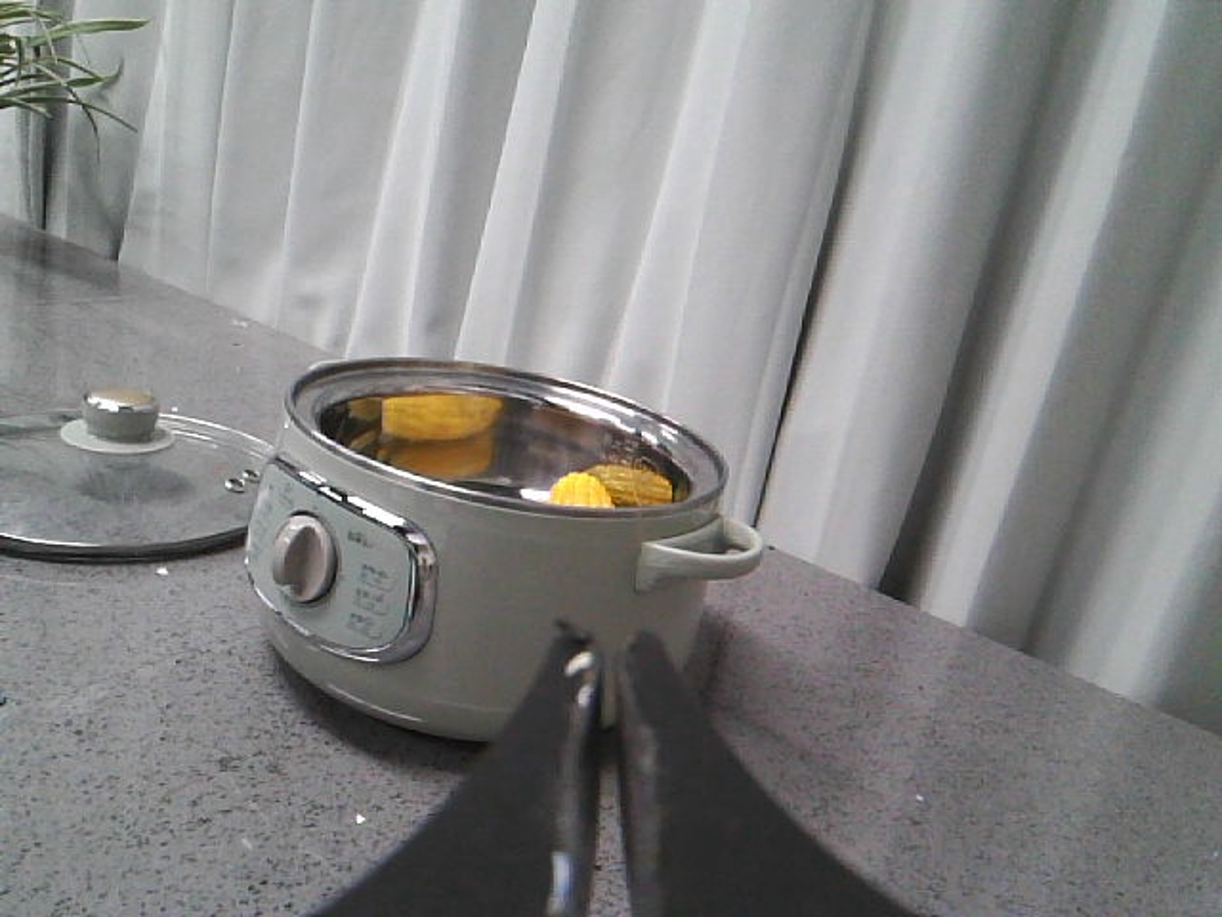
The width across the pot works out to 22.7 cm.
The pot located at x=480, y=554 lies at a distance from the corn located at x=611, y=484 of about 18.5 cm.
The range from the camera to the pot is 40.6 cm.
